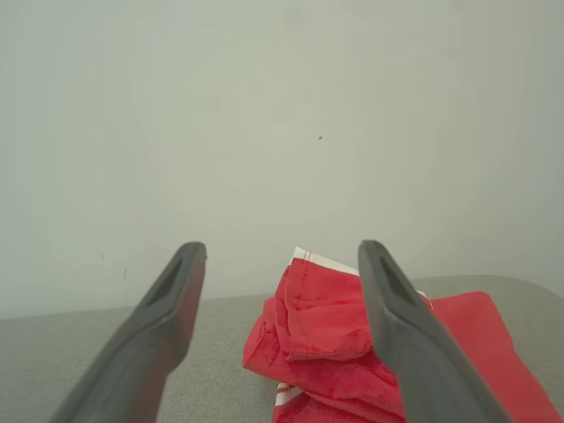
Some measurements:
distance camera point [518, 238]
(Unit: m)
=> 0.544 meters
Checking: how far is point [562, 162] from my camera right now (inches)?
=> 20.6 inches
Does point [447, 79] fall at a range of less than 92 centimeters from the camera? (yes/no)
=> yes
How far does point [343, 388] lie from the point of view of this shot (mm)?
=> 263 millimeters
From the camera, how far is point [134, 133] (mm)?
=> 521 millimeters
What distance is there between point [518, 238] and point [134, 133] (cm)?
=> 55.0 centimeters
